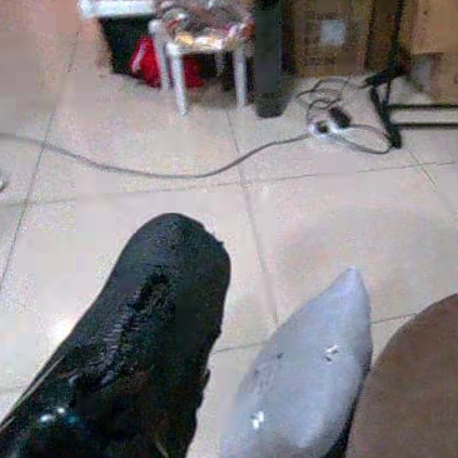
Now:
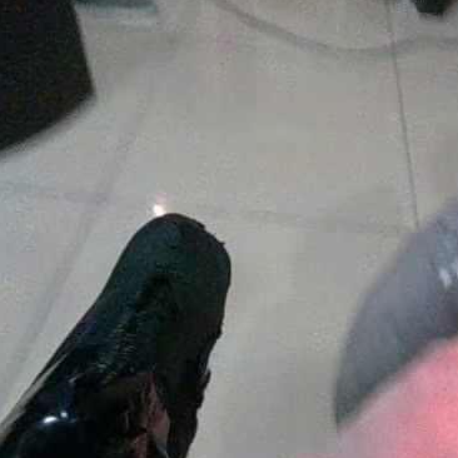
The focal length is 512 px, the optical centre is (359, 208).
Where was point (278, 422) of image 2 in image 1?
out of view
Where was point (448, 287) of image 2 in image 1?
[259, 433]
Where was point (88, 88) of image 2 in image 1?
out of view
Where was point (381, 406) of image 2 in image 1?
out of view
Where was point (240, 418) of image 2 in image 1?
out of view
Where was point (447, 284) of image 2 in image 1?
[258, 431]
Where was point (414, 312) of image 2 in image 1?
[245, 455]
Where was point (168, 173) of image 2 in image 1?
[37, 352]
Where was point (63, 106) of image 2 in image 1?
out of view
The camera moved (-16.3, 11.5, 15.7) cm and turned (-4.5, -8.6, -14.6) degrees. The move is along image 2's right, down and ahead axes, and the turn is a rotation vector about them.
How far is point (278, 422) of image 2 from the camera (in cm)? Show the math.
Match in image 1: out of view, so can't triangulate
Depth by eye: about 67.1 cm
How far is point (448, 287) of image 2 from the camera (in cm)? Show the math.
Match in image 1: (259, 433)
Lens distortion: small
Without the rotation = (259, 433) rotated by (4.5, 8.6, 14.6) degrees = (293, 361)
Parallax in x = 293 - 448 = -155 px
Pixels from centre = 293 - 359 = -66 px
Depth = (focal length * move right - pixels from centre * move ahead) / parallax = (512 * (-16.3) - (-66) * 15.7) / (-155) = (-8345.6 - (-1036.2)) / (-155) = -7309.4 / (-155) = 47.2 cm
